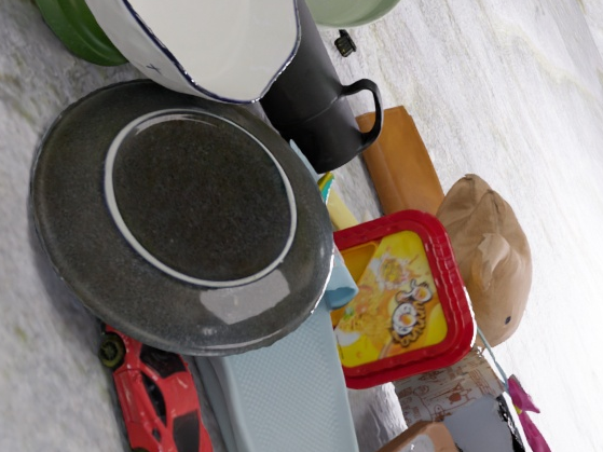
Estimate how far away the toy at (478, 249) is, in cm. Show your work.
Edge pixels: (460, 178), (517, 329)
Real size ~ 13.8 cm
Size in the image = sqrt((517 - 460)**2 + (329 - 178)**2) = 161 px
Focal length ~ 990 px
Depth = focal length * real size / size in the image = 990 * 13.8 / 161 = 84.9 cm
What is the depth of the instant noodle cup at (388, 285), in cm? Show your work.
Edge pixels: (374, 219), (417, 374)
Real size ~ 12.3 cm
Size in the image = sqrt((417 - 374)**2 + (374 - 219)**2) = 161 px
Depth = focal length * real size / size in the image = 990 * 12.3 / 161 = 75.6 cm
